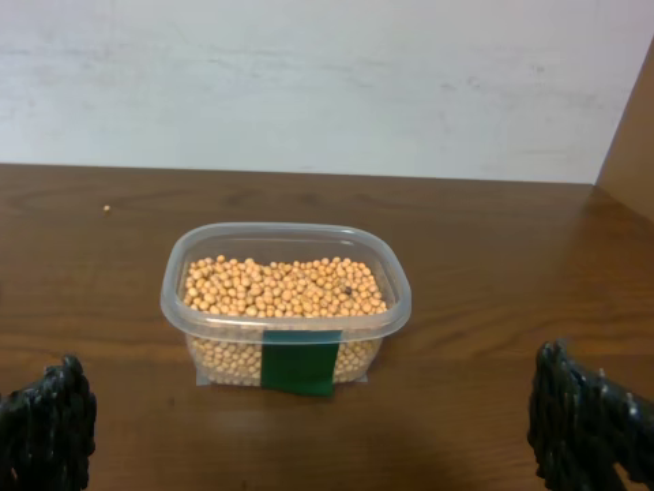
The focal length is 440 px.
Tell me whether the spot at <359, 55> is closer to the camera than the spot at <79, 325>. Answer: No
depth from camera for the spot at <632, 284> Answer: Approx. 46.1 centimetres
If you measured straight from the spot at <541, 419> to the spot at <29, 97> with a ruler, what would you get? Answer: Approx. 62.1 centimetres
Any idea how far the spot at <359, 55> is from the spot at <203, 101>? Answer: Approx. 20.3 centimetres
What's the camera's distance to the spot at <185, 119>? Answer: Approx. 55.7 centimetres
